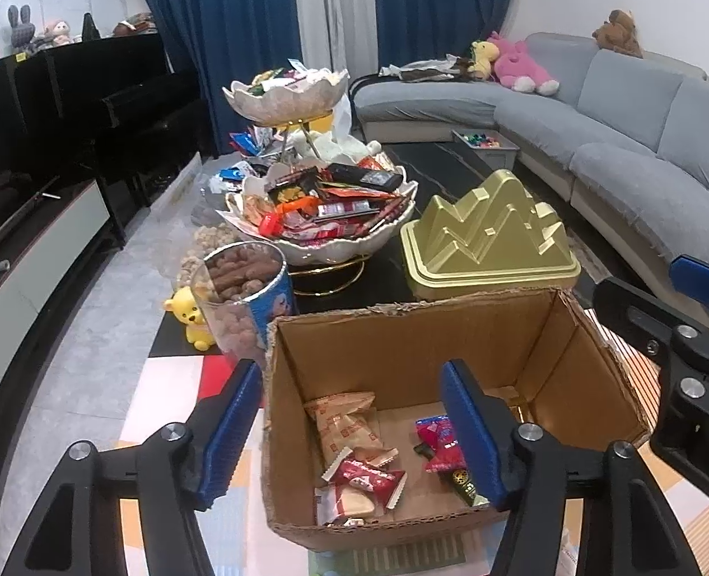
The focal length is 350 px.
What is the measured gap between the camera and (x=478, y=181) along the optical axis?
0.741 meters

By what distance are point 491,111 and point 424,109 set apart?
0.376 metres

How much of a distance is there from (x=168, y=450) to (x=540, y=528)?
0.269 ft

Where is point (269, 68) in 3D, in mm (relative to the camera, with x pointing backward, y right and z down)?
(-1993, -590, -1524)

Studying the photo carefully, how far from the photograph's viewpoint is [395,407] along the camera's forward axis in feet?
1.086

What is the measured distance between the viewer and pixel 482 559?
213 millimetres

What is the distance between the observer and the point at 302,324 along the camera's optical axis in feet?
0.806

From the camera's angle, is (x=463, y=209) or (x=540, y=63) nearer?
(x=463, y=209)

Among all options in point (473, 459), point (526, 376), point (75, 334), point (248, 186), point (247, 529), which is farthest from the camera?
point (75, 334)

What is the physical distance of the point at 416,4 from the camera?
1823mm

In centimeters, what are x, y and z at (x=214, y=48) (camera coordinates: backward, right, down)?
(-183.0, -97.9, -166.1)

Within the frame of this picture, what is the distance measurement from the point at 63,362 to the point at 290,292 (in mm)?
1182

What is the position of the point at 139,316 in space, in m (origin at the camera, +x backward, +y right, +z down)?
(-1.060, -0.767, 0.109)

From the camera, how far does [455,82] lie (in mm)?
1764

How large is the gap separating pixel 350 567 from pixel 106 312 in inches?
51.25

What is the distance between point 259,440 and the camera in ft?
1.059

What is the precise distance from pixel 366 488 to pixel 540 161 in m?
1.496

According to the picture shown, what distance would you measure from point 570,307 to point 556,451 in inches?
8.37

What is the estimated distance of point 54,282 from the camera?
0.932 m

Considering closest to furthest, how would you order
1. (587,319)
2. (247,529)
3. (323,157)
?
(587,319) → (247,529) → (323,157)

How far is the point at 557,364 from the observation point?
0.258 meters
